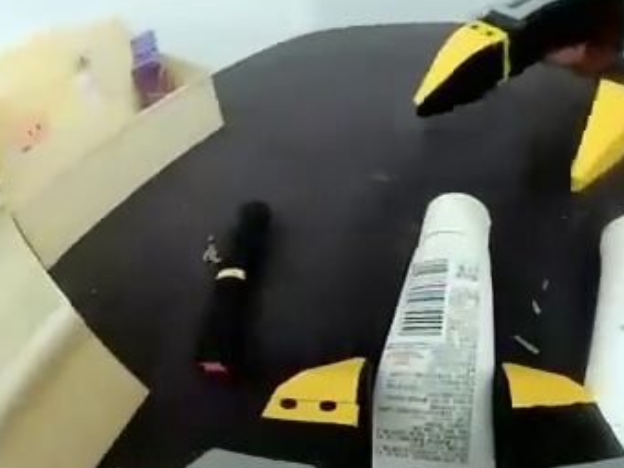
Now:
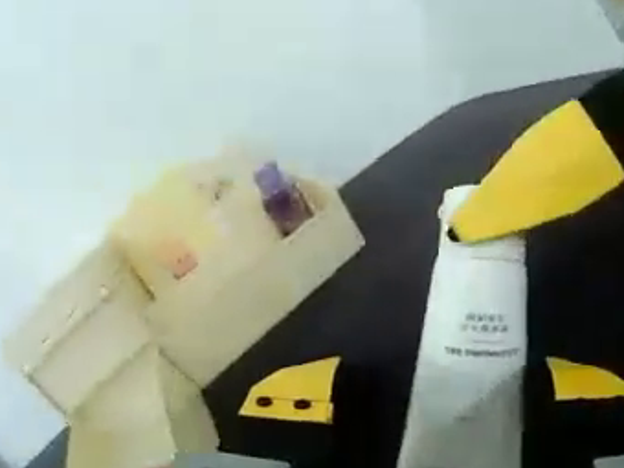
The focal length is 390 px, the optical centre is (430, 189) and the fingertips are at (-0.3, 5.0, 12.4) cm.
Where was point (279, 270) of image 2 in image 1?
[142, 137]
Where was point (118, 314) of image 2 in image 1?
out of view
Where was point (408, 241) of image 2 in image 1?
[273, 126]
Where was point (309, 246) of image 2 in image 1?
[171, 119]
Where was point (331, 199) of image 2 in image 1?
[195, 78]
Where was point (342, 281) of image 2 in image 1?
[201, 158]
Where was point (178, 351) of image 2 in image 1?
[30, 219]
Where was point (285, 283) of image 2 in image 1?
[144, 152]
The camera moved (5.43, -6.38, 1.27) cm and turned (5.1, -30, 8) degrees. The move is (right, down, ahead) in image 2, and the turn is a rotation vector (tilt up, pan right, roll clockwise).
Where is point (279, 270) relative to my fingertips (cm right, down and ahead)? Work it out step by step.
Same point in image 1: (142, 137)
Lens distortion: too large to triangulate
Estimated depth ≈ 31.6 cm
Right of the camera ≈ -13.1 cm
Down from the camera ≈ 7.1 cm
From the fingertips = (right, down, depth) − fingertips = (-13.1, 7.1, 31.6) − (-0.3, 5.0, 12.4) = (-12.8, 2.1, 19.2) cm
Is that point where the fingertips would close? no
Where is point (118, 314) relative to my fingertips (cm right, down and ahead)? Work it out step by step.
Same point in image 1: out of view, so can't triangulate
Estimated depth ≈ 22.1 cm
Right of the camera ≈ -24.6 cm
Down from the camera ≈ 9.9 cm
From the fingertips = (right, down, depth) − fingertips = (-24.6, 9.9, 22.1) − (-0.3, 5.0, 12.4) = (-24.3, 4.9, 9.7) cm
Is that point where the fingertips would close? no
